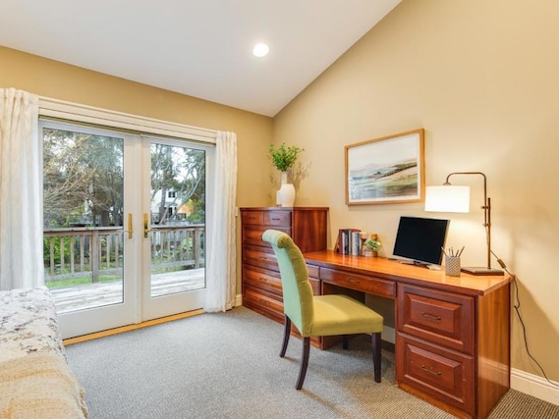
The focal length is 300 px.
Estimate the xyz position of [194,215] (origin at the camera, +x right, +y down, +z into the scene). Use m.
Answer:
(-1.00, 0.07, 3.47)

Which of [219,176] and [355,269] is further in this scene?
[219,176]

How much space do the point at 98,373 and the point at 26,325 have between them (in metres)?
0.88

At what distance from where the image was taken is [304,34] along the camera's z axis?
8.83ft

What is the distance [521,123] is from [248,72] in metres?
2.34

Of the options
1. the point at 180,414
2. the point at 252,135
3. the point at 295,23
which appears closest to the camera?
the point at 180,414

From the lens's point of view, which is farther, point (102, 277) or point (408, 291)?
point (102, 277)

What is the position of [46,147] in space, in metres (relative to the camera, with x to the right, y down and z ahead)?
(-2.05, -0.54, 2.61)

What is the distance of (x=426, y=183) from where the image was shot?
244cm

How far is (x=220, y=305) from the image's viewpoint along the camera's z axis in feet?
11.2

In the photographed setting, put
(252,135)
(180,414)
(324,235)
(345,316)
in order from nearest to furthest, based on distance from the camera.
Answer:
(180,414) → (345,316) → (324,235) → (252,135)

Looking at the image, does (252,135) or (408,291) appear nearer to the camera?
(408,291)

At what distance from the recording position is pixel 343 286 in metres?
2.35

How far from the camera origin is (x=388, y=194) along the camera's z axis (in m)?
2.69

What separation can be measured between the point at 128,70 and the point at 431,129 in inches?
108

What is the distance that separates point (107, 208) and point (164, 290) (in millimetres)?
1062

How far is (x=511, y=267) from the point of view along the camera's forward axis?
2024mm

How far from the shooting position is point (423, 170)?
2.45 metres

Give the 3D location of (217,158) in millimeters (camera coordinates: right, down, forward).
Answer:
(-709, -585, 3410)

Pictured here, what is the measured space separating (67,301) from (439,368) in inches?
121

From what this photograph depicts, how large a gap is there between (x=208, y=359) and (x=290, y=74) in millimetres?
2838

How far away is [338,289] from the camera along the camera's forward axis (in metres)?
2.73

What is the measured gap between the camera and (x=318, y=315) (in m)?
2.04
